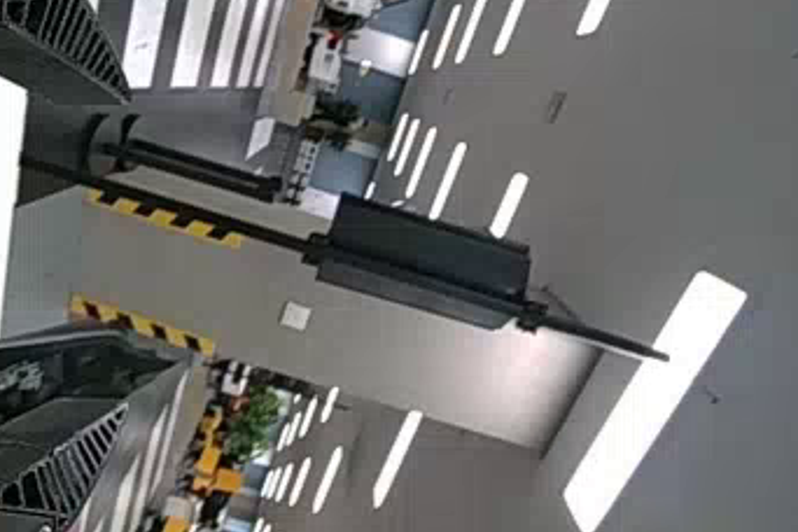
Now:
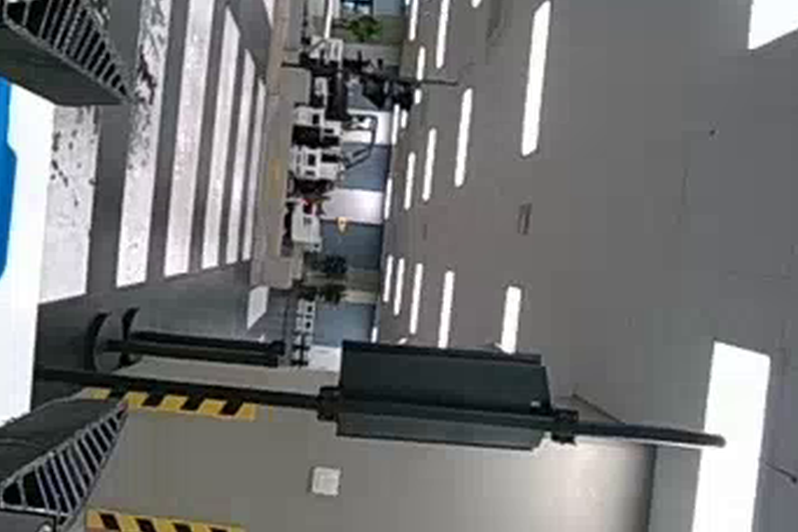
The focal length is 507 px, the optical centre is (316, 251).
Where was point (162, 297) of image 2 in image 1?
[165, 108]
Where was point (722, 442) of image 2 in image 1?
[665, 358]
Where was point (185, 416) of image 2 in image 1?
[173, 231]
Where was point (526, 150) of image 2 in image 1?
[582, 30]
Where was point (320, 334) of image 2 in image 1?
[318, 178]
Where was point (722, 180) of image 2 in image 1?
[782, 111]
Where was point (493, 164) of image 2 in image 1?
[541, 38]
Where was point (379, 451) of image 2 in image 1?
[350, 301]
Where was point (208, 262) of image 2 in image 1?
[218, 81]
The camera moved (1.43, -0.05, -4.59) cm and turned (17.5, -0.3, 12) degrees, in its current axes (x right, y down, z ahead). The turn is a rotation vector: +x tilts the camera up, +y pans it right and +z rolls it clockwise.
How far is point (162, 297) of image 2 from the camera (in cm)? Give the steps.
Match in image 1: (165, 108)
Lens distortion: small
Corrected for the turn = (165, 108) rotated by (-17.5, 0.3, -12) degrees = (162, 298)
Parallax in y = 298 - 297 = 1 px, too small to triangulate
Estimated depth ~ 309.2 cm
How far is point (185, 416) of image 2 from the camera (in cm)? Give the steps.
Match in image 1: (173, 231)
Lens distortion: small
Corrected for the turn = (173, 231) rotated by (-17.5, 0.3, -12) degrees = (185, 420)
Parallax in y = 420 - 416 = 4 px, too small to triangulate
Estimated depth ~ 236.2 cm
